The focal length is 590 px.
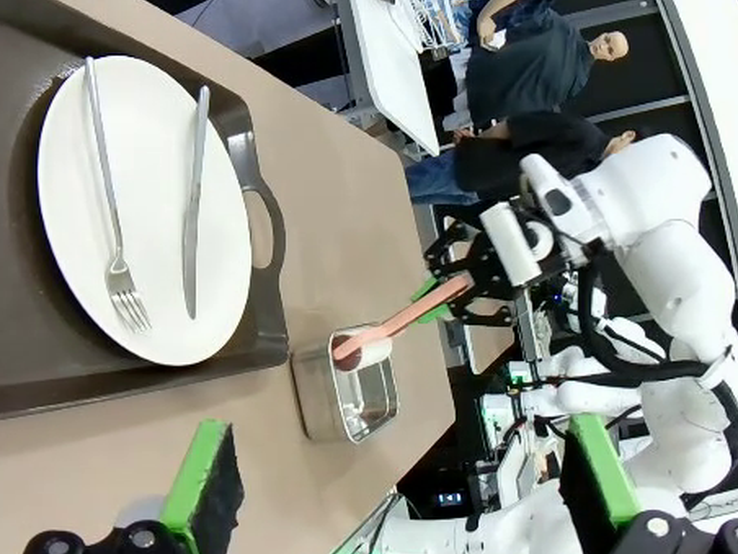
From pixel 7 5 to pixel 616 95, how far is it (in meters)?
3.604

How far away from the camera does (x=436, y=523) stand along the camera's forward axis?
42.25 inches

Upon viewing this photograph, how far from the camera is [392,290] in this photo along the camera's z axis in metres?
1.022

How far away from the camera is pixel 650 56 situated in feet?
10.556

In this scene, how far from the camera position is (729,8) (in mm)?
2847

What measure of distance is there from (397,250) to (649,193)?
0.591 metres

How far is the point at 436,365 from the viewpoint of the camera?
1185 mm

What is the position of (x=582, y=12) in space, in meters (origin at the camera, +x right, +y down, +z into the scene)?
(1.335, -1.672, 3.325)

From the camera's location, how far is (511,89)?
9.067ft

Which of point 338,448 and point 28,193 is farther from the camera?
point 338,448

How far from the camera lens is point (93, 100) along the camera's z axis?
396 mm

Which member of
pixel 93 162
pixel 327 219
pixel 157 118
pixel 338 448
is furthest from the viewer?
pixel 327 219

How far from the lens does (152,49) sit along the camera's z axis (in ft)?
1.518

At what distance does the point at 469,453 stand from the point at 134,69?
187.7 cm

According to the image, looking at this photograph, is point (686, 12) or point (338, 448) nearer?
point (338, 448)

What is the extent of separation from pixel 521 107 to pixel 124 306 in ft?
8.963

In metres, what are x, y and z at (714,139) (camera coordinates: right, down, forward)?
(2.010, -0.798, 2.995)

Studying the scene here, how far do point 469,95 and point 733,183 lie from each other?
162.5 centimetres

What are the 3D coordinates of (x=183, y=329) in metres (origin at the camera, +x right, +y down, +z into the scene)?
(-0.150, 0.042, 0.463)

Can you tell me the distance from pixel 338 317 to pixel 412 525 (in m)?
0.537

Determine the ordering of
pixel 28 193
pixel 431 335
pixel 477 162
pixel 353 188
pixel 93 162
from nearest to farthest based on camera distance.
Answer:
pixel 28 193, pixel 93 162, pixel 353 188, pixel 431 335, pixel 477 162

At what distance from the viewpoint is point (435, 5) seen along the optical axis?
183.2 centimetres

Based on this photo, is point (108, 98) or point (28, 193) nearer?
point (28, 193)
